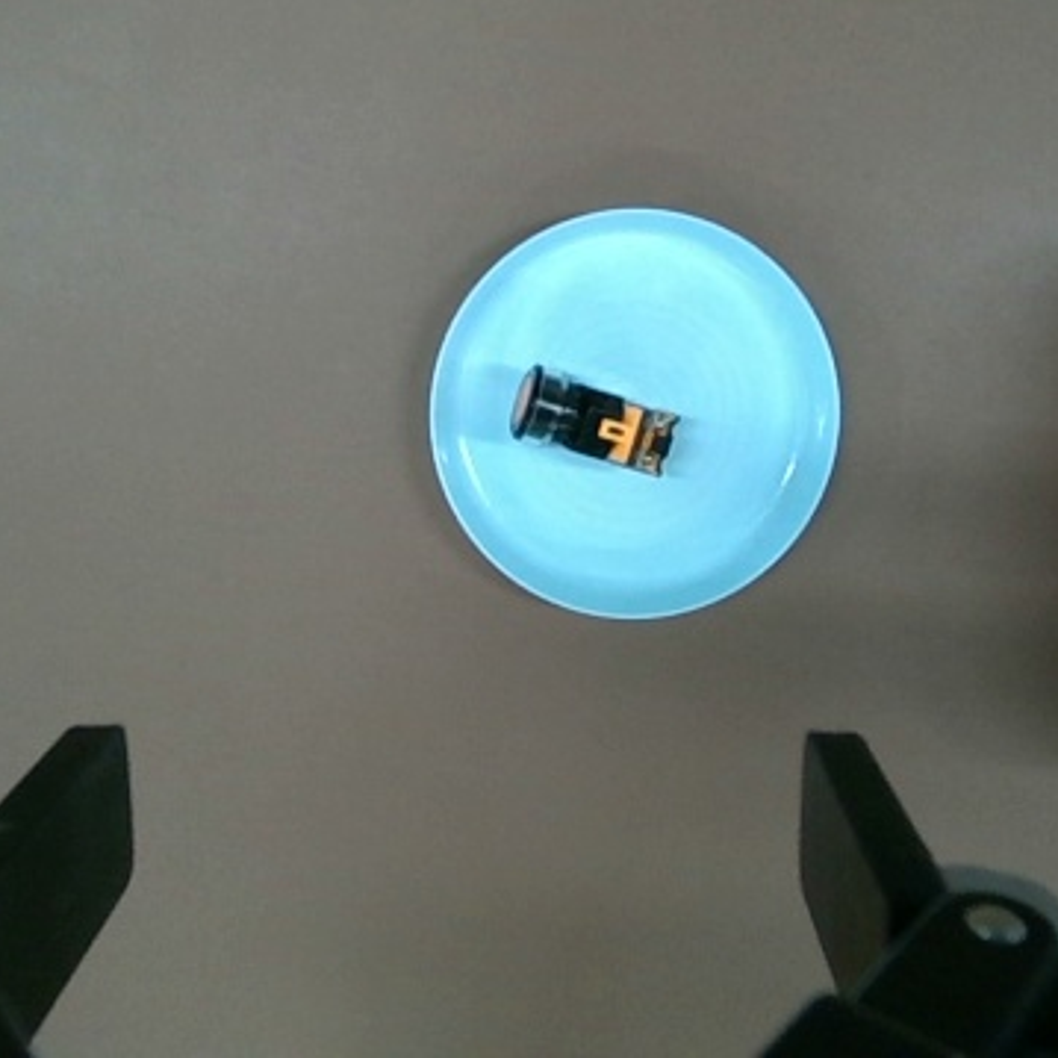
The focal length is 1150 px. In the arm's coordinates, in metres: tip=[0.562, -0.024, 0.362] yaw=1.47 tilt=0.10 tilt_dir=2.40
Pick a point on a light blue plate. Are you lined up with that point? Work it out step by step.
Light blue plate: at (661, 307)
Spot straight below the gripper: (471, 492)
Offset right in the image ≈ 0.089 m
Offset up in the image ≈ 0.082 m
Image right, in the arm's axes = (cos(yaw), sin(yaw)) = (cos(1.47), sin(1.47)) = (0.101, 0.995)
Image up, in the arm's axes = (-sin(yaw), cos(yaw)) = (-0.995, 0.101)
Move = offset right × image right + offset up × image up = 0.089 × (0.101, 0.995) + 0.082 × (-0.995, 0.101) = (-0.073, 0.097) m
Target = tip + move = (0.562, -0.024) + (-0.073, 0.097) = (0.489, 0.073) m
Distance to move = √((-0.073)² + 0.097²) = 0.121 m
Lined up (within 0.02 m)? 0.121 ≥ 0.02, so no
